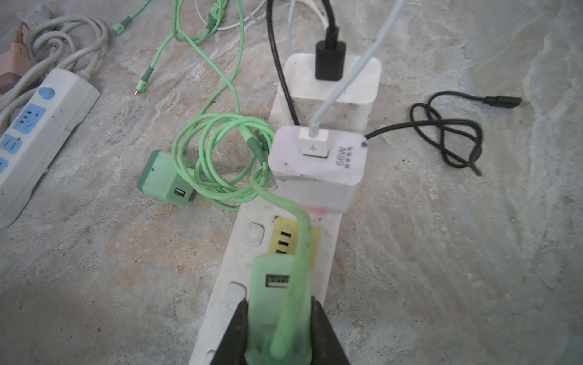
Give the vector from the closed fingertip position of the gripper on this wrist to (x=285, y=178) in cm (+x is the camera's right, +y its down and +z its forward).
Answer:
(0.1, -5.9, 2.4)

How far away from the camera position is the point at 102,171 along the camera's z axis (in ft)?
0.79

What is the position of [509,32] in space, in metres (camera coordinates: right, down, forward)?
(0.228, -0.151, 0.206)

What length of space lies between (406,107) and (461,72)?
0.06 m

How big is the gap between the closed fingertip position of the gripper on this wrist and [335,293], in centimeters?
8.3

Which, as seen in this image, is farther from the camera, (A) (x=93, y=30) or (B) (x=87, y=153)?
(A) (x=93, y=30)

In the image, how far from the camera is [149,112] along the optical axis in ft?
0.84

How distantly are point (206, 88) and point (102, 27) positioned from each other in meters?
0.23

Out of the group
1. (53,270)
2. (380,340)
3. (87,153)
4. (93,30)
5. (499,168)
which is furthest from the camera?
(93,30)

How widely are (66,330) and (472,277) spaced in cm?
35.5

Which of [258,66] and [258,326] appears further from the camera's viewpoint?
[258,66]

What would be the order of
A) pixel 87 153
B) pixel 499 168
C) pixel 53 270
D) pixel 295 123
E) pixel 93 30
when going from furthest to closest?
pixel 93 30
pixel 87 153
pixel 53 270
pixel 499 168
pixel 295 123

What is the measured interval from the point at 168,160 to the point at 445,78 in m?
0.28

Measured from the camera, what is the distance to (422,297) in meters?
0.15

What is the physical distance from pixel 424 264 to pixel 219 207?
0.18 meters

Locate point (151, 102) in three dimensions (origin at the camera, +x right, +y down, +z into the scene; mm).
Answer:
(-166, -109, 261)

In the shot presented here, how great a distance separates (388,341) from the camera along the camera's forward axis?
0.15 metres

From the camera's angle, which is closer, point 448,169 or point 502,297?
point 502,297

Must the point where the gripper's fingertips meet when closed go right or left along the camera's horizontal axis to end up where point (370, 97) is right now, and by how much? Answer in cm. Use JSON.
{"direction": "right", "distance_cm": 4.6}

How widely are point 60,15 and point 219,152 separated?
445mm

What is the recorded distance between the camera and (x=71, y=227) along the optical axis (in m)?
0.23

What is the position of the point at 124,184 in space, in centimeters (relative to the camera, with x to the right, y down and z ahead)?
(-17.8, -1.0, 23.0)

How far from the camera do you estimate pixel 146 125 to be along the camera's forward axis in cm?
25.1

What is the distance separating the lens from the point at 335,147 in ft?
0.36

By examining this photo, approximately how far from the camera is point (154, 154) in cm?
19.8

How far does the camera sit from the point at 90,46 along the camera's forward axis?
0.29 meters

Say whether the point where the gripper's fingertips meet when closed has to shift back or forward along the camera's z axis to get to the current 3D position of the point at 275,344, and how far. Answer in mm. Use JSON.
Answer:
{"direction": "back", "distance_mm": 30}
